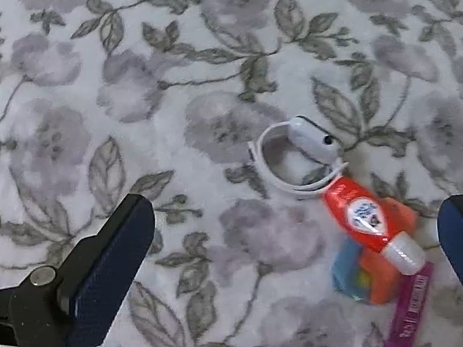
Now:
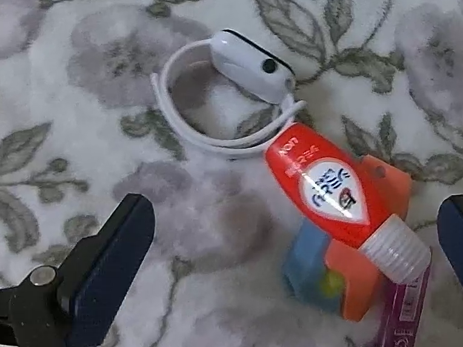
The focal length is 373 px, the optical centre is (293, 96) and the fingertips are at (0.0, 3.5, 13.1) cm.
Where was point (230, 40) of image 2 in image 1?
[302, 123]
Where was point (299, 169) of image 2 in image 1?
[344, 204]
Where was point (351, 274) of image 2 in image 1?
[376, 273]
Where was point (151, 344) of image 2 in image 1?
[239, 321]
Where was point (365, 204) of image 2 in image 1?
[386, 224]
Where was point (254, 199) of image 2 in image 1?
[314, 225]
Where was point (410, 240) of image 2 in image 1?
[413, 247]
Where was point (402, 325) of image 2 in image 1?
[410, 314]
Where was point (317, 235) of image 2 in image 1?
[355, 247]
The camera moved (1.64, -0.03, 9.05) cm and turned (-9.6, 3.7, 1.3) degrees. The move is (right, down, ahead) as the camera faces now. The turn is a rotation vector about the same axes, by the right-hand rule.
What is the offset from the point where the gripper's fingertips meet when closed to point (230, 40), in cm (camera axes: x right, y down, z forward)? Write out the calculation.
Match in image 1: (302, 123)
Lens distortion: small
With the camera's turn undone = (302, 123) rotated by (9.6, -3.7, -1.3) degrees = (278, 60)
Shift in x = 278 - 230 = 48 px
Pixels from centre = 278 - 293 = -15 px
Depth = (focal length * move right - pixels from centre * move ahead) / shift = (373 * 1.64 - (-15) * 9.05) / 48 = (611.72 - (-135.75)) / 48 = 747.47 / 48 = 15.6 cm
Right of the camera = (x - centre x) * depth / focal length = (230 - 293) * 15.6 / 373 = -2.6 cm
Down from the camera = (y - centre y) * depth / focal length = (40 - 96) * 15.6 / 373 = -2.3 cm
From the fingertips = (right, down, depth) - fingertips = (-2.6, -2.3, 15.6) - (0.0, 3.5, 13.1) = (-2.6, -5.8, 2.5) cm
Between the fingers? no
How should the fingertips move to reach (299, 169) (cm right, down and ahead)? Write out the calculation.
Match in image 1: (344, 204)
Lens distortion: too large to triangulate
Depth by eye ≈ 13.8 cm
Right of the camera = (x - centre x) * depth / focal length = (299 - 293) * 13.8 / 373 = 0.2 cm
Down from the camera = (y - centre y) * depth / focal length = (169 - 96) * 13.8 / 373 = 2.7 cm
From the fingertips = (right, down, depth) - fingertips = (0.2, 2.7, 13.8) - (0.0, 3.5, 13.1) = (0.2, -0.8, 0.7) cm
Between the fingers? maybe
